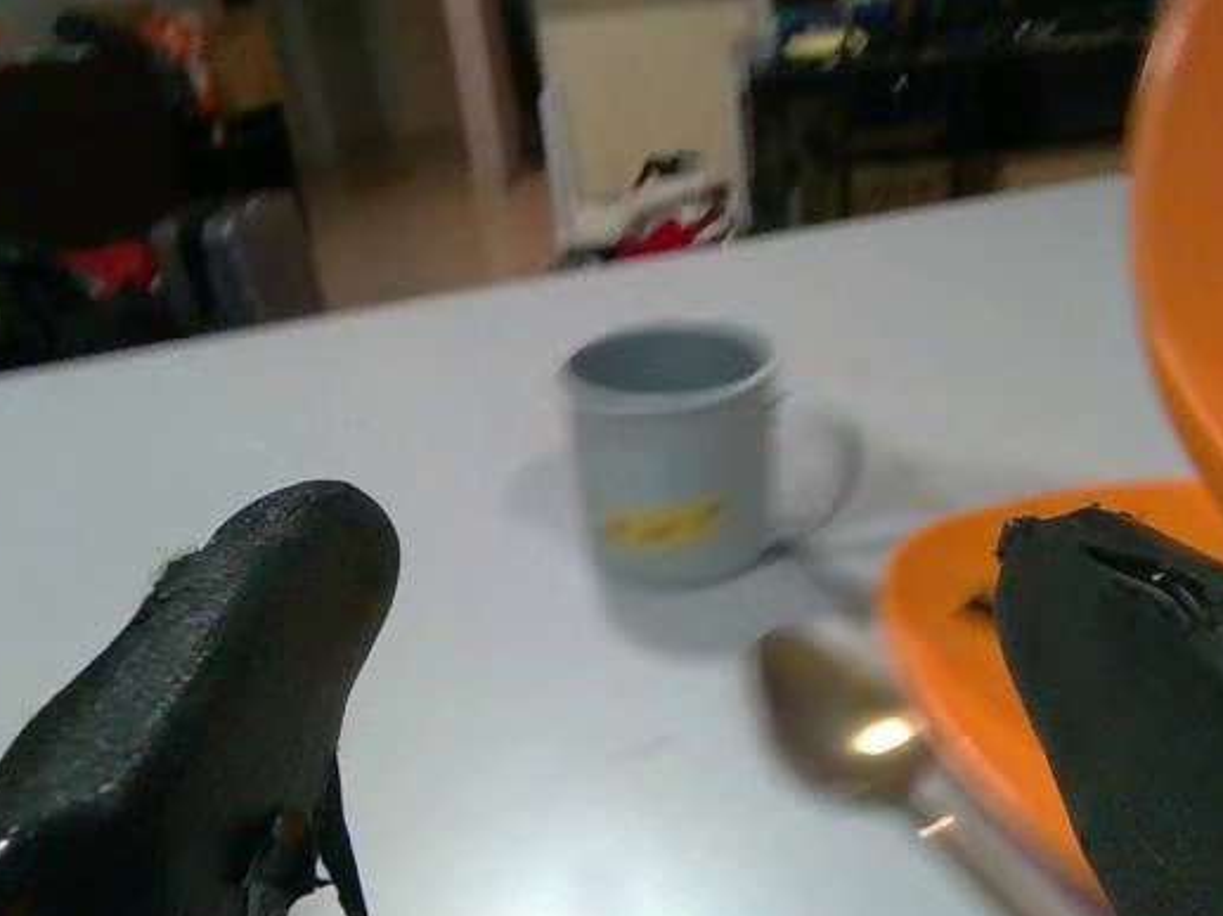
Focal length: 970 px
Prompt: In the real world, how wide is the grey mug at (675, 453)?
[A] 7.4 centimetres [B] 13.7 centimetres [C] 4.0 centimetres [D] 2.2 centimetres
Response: [A] 7.4 centimetres

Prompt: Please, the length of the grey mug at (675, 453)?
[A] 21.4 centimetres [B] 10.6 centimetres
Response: [B] 10.6 centimetres

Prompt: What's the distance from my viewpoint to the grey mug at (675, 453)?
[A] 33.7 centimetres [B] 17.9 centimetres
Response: [A] 33.7 centimetres

